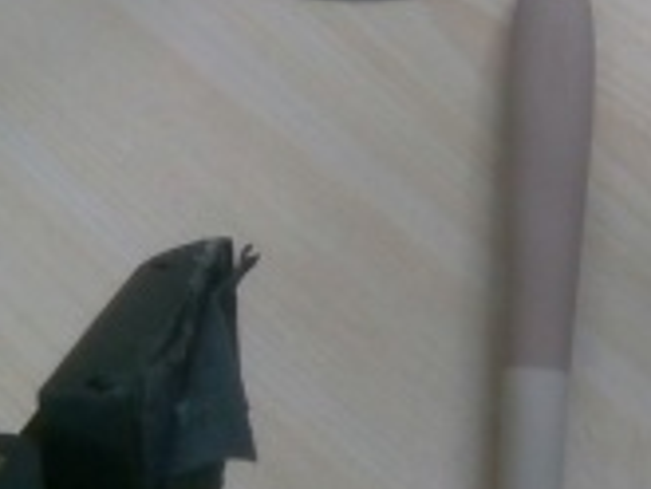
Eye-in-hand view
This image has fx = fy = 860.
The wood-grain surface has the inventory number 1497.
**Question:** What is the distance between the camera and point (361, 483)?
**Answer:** approx. 19 centimetres

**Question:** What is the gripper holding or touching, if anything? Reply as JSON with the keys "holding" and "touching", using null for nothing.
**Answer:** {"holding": null, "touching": null}

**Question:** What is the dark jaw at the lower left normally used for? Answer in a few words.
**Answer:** Gripping and picking up objects

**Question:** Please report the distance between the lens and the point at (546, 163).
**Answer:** approx. 21 centimetres

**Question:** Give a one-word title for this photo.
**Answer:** Gripper

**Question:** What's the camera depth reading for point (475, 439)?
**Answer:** approx. 19 centimetres

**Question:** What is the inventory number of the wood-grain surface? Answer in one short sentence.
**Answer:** Its inventory number is 1497.

